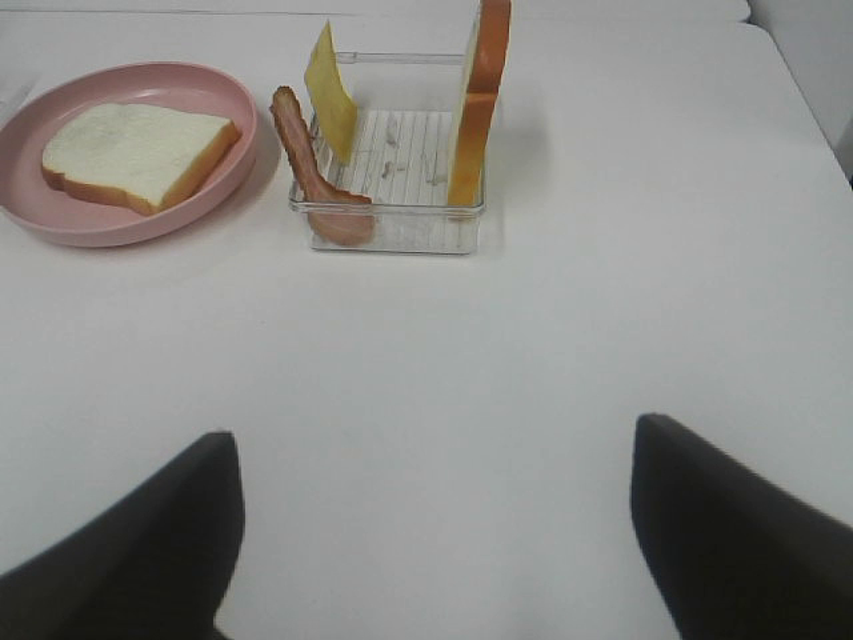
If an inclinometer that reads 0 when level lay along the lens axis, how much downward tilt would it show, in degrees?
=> 52°
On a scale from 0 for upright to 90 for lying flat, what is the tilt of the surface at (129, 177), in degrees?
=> 88°
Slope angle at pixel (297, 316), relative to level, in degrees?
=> 0°
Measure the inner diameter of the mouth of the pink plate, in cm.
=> 19.5cm
